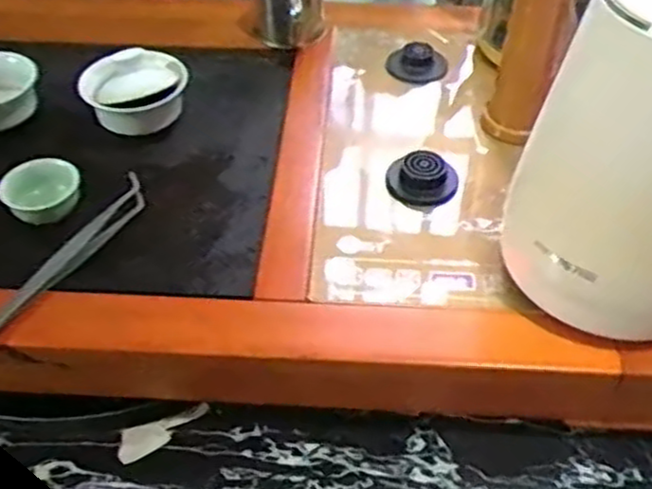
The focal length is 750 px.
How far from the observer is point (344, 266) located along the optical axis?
1.781 feet

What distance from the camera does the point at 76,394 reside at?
0.545m

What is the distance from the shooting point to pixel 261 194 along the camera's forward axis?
0.616m

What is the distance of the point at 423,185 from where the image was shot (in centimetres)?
60.2

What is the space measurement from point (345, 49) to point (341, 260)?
332 millimetres

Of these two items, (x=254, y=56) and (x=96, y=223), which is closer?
(x=96, y=223)

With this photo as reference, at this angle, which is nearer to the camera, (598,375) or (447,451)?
(598,375)

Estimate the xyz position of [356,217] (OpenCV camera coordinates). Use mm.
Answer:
(56, -49, 1363)

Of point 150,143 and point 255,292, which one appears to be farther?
point 150,143

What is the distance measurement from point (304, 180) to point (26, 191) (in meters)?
0.228

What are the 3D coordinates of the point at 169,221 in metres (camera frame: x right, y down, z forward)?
(-0.124, -0.018, 0.594)

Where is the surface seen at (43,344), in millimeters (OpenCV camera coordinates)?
(-186, 66, 497)

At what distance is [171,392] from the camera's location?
54.2cm

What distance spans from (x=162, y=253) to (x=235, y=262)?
0.182 ft

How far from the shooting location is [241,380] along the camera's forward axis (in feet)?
1.678

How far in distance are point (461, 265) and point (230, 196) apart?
196mm

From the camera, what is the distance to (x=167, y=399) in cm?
54.9

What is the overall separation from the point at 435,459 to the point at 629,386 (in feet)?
0.452

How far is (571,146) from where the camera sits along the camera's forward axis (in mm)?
436

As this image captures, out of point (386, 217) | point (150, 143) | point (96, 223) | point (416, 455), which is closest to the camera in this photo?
point (416, 455)

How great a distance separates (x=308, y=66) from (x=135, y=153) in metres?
0.206

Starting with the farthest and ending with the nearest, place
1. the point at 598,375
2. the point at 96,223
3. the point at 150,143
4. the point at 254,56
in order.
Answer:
the point at 254,56 > the point at 150,143 > the point at 96,223 > the point at 598,375

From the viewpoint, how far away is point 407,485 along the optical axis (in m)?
0.508
